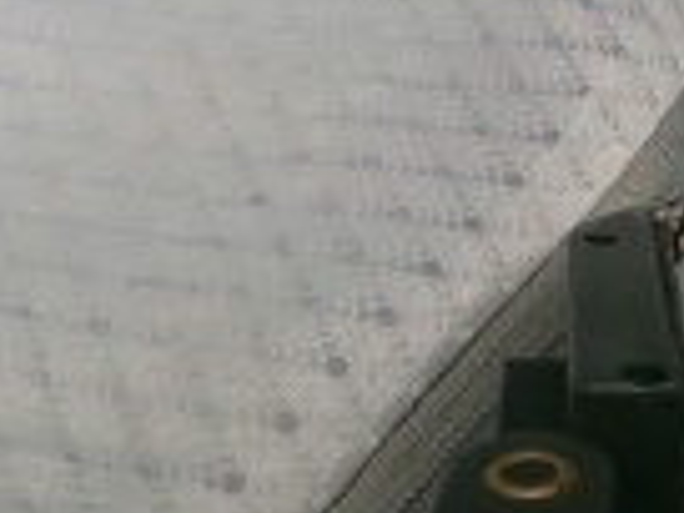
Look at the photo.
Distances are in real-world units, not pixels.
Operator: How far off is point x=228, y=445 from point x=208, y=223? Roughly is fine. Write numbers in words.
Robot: Three centimetres
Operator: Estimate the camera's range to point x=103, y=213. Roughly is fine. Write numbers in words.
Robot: Fifteen centimetres
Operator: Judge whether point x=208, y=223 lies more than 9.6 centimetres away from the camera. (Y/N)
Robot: Y
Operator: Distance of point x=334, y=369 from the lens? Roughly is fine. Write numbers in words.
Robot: Thirteen centimetres
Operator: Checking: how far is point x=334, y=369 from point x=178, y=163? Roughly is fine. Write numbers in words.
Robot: Four centimetres
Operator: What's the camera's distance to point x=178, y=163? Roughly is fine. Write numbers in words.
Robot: Fifteen centimetres
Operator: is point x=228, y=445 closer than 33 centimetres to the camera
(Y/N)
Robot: Y
